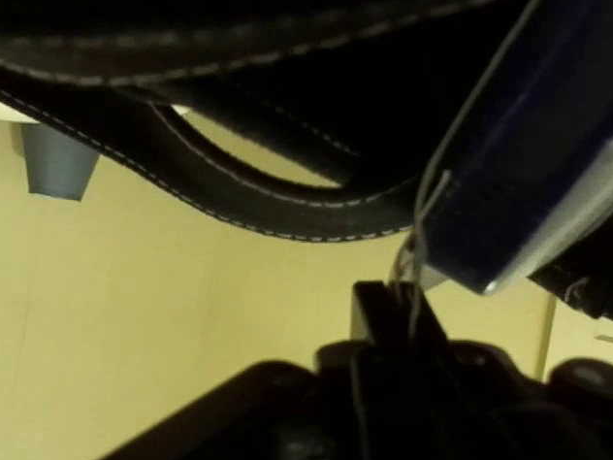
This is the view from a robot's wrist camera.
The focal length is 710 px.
Question: Distance of pixel column 262, row 279 from the lens? Answer in a sentence.
Answer: Pixel column 262, row 279 lies at roughly 201 cm from the camera.

Question: how far away is pixel column 274, row 431 from the camera in this shot
Answer in a sentence.
Answer: The camera sees pixel column 274, row 431 at a depth of 11 cm.

Question: What depth does the camera see pixel column 159, row 368 at? Answer in a sentence.
Answer: The camera is separated from pixel column 159, row 368 by 192 cm.

Question: Compared with pixel column 236, row 365, is pixel column 573, row 332 closer to the camera? Reply YES or NO.
Answer: YES

Question: Need depth of pixel column 238, row 322 from the camera. Answer in a sentence.
Answer: From the lens, pixel column 238, row 322 is about 203 cm away.

Question: Check whether the distance from the camera to pixel column 150, row 236 exceeds 80 cm. Reply YES or NO.
Answer: YES

Question: What distance separates pixel column 159, row 368 from pixel column 262, row 279? Answer in a sentence.
Answer: In the real scene, pixel column 159, row 368 and pixel column 262, row 279 are separated by 37 cm, point to point.

